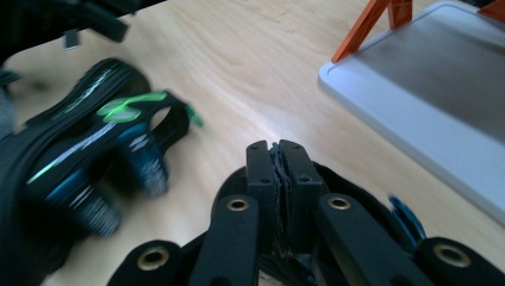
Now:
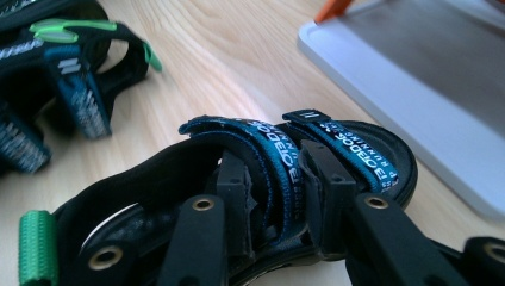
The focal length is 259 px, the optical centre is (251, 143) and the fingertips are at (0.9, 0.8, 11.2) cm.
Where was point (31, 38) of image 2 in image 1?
[103, 122]
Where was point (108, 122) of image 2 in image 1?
[166, 181]
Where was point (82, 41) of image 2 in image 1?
[144, 115]
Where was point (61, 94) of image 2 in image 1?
[132, 168]
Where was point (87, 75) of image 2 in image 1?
[153, 146]
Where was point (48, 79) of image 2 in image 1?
[120, 157]
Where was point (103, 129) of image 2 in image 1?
[163, 189]
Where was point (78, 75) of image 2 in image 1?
[145, 149]
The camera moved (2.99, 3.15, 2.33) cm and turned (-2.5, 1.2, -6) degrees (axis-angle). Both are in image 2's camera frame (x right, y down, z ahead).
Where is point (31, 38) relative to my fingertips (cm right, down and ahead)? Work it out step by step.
In image 1: (103, 122)
Lens distortion: small
Without the rotation = (103, 122) rotated by (2.5, -1.2, 6) degrees = (99, 94)
Shift in x = 99 - 31 = 68 px
Pixels from centre = 99 - 251 = -152 px
Depth = (focal length × move right - pixels from centre × move ahead) / shift = (259 × 2.99 - (-152) × 2.33) / 68 = (774.41 - (-354.16)) / 68 = 1128.57 / 68 = 16.6 cm
Right of the camera = (x - centre x) × depth / focal length = (31 - 251) × 16.6 / 259 = -14.1 cm
Down from the camera = (y - centre y) × depth / focal length = (38 - 143) × 16.6 / 259 = -6.7 cm
Offset = (right, down, depth) - fingertips = (-14.1, -6.7, 16.6) - (0.9, 0.8, 11.2) = (-15.0, -7.5, 5.4) cm
Would the fingertips close on that exact spot? no
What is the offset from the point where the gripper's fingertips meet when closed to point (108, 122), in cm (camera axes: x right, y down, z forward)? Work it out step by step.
In image 1: (166, 181)
Lens distortion: small
Without the rotation = (166, 181) rotated by (2.5, -1.2, 6) degrees = (157, 160)
Shift in x = 157 - 108 = 49 px
Pixels from centre = 157 - 251 = -94 px
Depth = (focal length × move right - pixels from centre × move ahead) / shift = (259 × 2.99 - (-94) × 2.33) / 49 = (774.41 - (-219.02)) / 49 = 993.43 / 49 = 20.3 cm
Right of the camera = (x - centre x) × depth / focal length = (108 - 251) × 20.3 / 259 = -11.2 cm
Down from the camera = (y - centre y) × depth / focal length = (122 - 143) × 20.3 / 259 = -1.6 cm
Offset = (right, down, depth) - fingertips = (-11.2, -1.6, 20.3) - (0.9, 0.8, 11.2) = (-12.1, -2.4, 9.1) cm
Would the fingertips close on that exact spot? no
